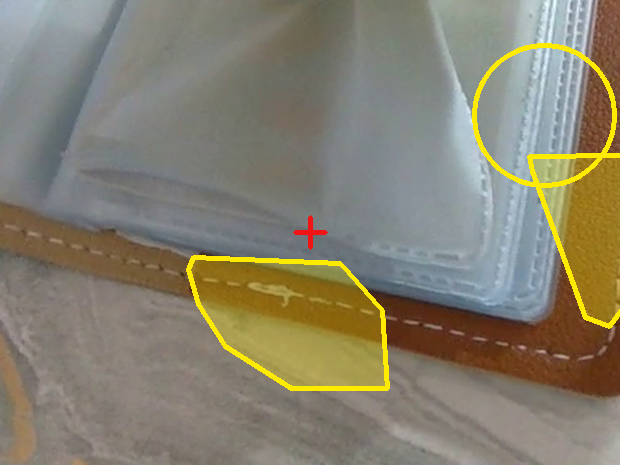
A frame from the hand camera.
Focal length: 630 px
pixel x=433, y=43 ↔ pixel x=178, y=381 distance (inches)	2.2
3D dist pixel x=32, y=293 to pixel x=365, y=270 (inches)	1.9
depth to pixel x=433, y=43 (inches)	3.0
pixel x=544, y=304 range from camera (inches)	3.0
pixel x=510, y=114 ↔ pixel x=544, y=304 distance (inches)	1.0
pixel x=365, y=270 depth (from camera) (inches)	3.0
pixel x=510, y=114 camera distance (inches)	3.2
